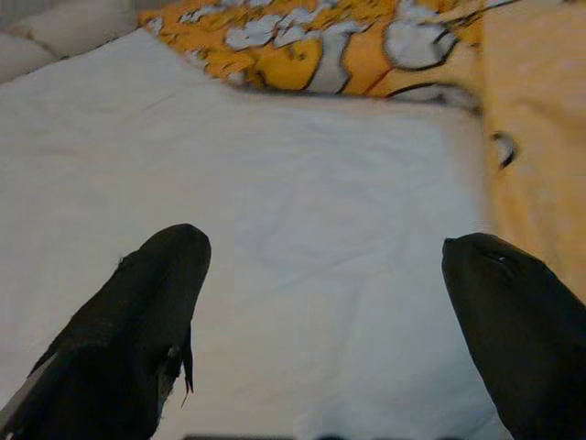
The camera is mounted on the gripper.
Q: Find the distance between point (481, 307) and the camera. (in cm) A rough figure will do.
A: 8 centimeters.
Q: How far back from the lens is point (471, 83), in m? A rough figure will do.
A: 0.38 meters.
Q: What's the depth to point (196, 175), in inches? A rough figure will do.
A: 18 inches.
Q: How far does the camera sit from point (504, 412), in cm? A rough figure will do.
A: 7 centimeters.
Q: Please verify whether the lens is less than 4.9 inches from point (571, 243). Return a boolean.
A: False
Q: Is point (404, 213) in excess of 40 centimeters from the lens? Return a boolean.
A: False
